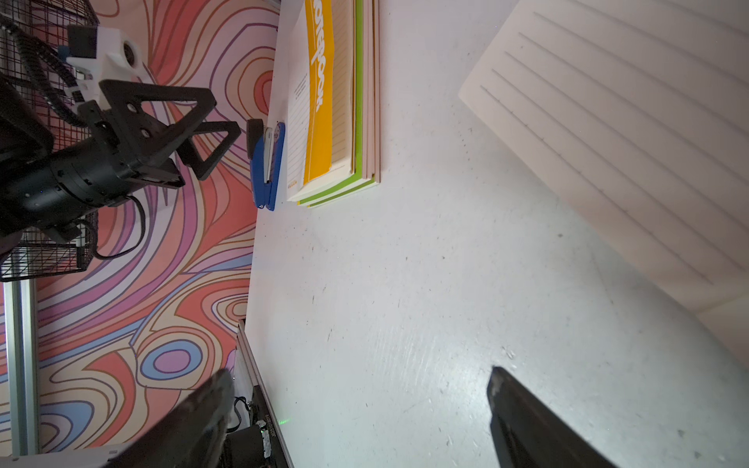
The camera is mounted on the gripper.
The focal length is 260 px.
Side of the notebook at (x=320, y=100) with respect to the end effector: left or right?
left

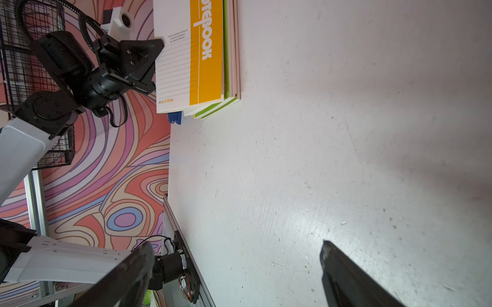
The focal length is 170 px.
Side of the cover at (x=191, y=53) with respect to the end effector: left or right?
left

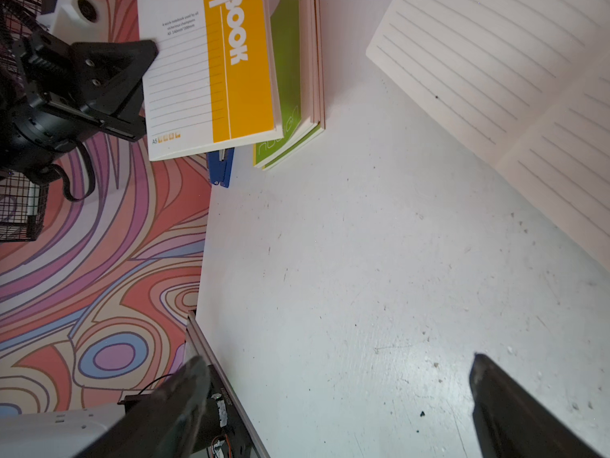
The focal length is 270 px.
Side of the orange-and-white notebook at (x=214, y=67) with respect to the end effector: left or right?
left

